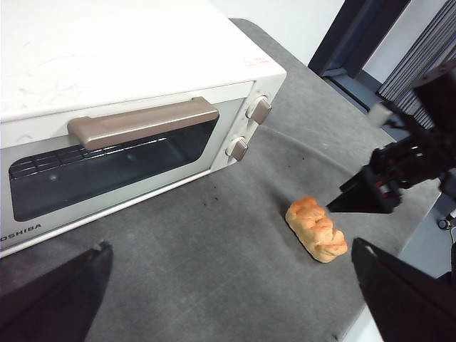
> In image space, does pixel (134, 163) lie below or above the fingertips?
Above
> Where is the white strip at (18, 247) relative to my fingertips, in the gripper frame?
Left 8.4 inches, down 4.4 inches, forward 6.6 inches
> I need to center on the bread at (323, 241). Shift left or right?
Right
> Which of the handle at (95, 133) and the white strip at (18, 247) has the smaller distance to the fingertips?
The handle
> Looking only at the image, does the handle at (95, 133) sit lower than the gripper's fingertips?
No
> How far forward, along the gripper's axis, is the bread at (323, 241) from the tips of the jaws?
Approximately 11.9 inches
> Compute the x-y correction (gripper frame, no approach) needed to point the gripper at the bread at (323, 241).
Right 5.2 inches, down 7.6 inches
